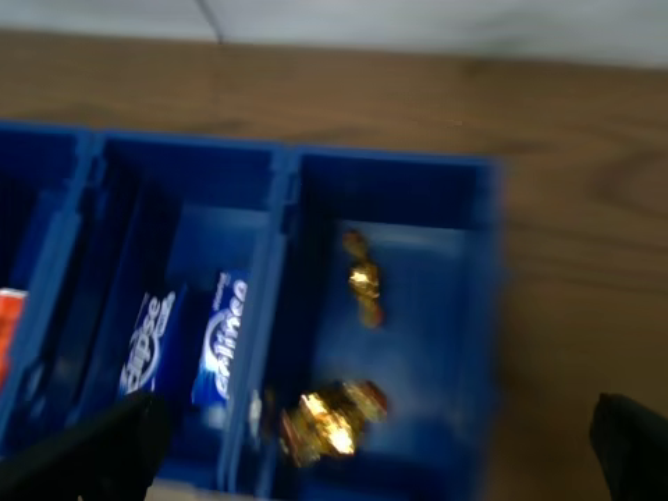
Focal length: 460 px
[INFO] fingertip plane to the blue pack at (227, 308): 0.129 m
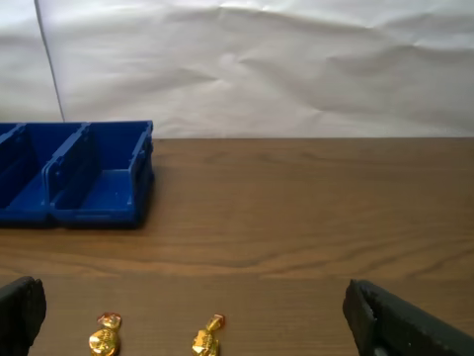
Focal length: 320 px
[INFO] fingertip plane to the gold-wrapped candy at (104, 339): 0.094 m
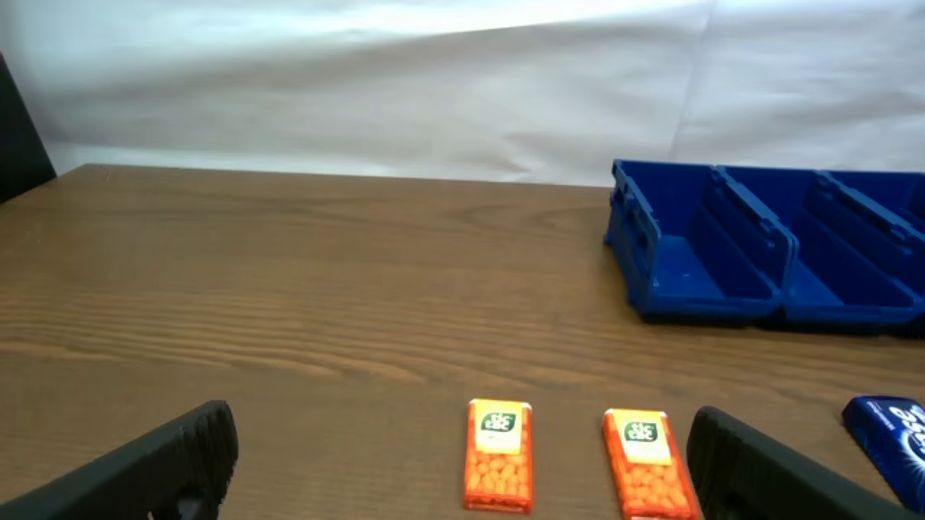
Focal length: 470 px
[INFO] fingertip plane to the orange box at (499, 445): 0.123 m
